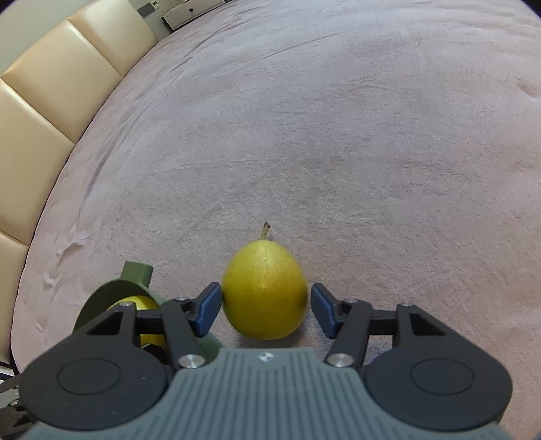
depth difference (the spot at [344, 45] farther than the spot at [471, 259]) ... 177 millimetres
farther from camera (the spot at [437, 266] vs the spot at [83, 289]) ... The spot at [83, 289]
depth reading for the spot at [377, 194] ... 191 millimetres
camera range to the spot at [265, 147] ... 271 millimetres
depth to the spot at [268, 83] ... 337 millimetres
